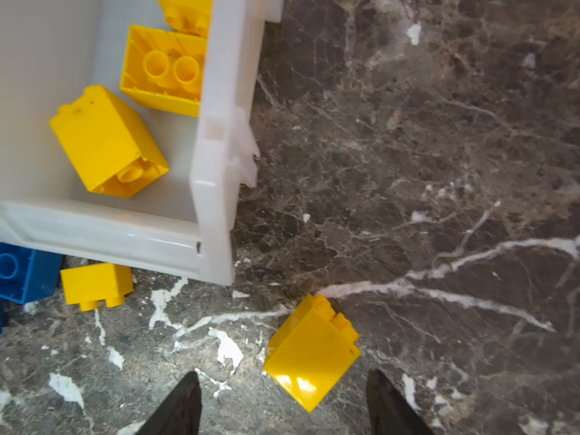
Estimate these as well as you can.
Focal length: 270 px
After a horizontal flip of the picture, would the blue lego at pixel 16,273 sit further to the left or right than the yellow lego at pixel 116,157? Right
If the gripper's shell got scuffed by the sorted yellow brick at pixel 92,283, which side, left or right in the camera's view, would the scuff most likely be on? Left
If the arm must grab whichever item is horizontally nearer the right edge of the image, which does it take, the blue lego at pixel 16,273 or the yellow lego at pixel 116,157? The yellow lego
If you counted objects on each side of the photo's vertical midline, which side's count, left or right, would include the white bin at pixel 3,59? Left
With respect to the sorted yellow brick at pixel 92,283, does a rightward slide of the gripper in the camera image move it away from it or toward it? Away from it
